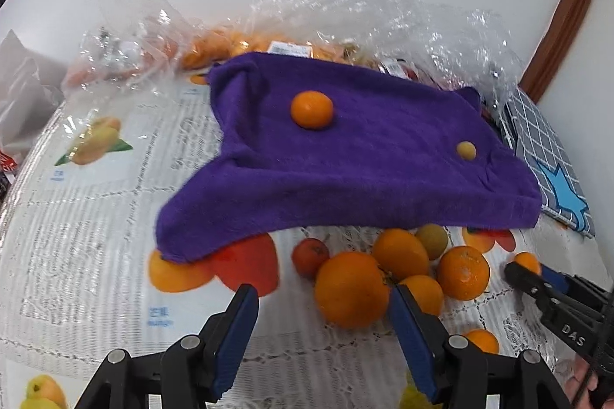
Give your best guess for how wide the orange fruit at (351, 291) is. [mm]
My estimate is 38 millimetres.

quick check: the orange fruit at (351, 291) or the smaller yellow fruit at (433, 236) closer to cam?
The orange fruit is closer.

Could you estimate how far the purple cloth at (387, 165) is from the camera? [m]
About 0.242 metres.

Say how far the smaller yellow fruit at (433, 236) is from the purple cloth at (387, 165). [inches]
Estimated: 3.5 inches.

